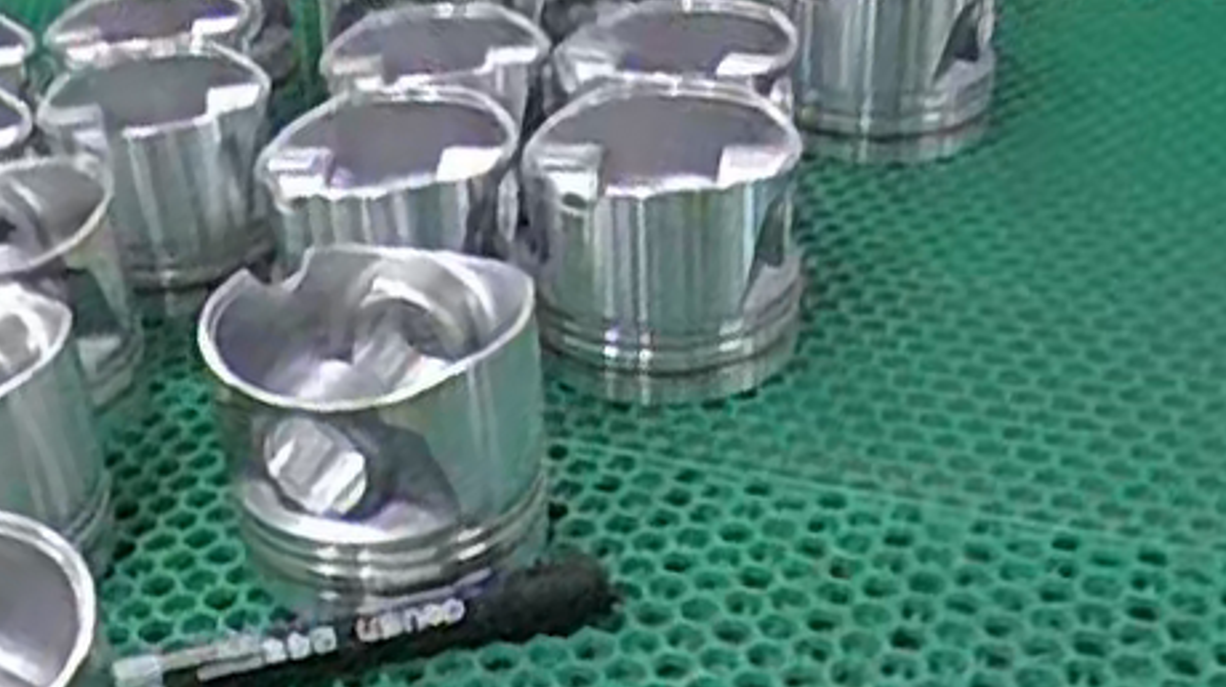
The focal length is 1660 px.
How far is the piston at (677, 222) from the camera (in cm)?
54.5
